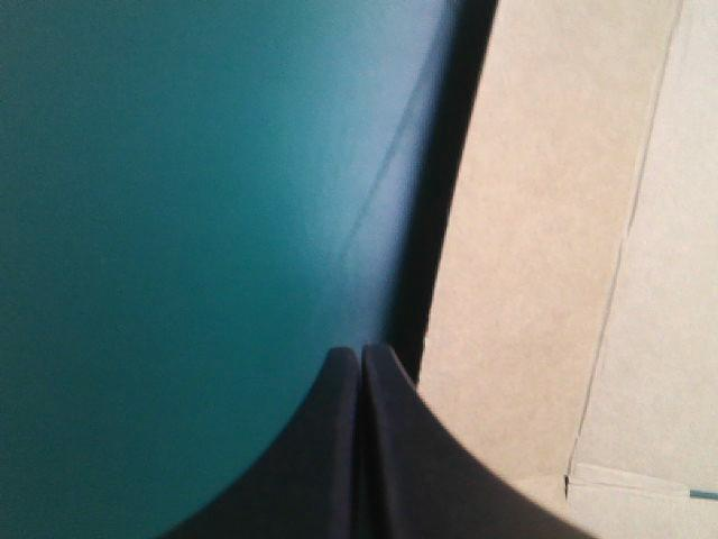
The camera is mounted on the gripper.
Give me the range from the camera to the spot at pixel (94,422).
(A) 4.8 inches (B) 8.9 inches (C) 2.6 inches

(B) 8.9 inches

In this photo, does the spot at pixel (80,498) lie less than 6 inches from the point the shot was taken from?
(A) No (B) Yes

(A) No

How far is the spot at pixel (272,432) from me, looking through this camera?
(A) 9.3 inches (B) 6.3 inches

(A) 9.3 inches

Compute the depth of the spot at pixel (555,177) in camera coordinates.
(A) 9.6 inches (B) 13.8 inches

(A) 9.6 inches

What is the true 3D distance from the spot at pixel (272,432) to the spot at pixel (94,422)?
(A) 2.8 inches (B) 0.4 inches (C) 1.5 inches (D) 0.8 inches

(A) 2.8 inches

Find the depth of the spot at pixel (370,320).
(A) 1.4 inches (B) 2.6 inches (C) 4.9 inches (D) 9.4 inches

(D) 9.4 inches

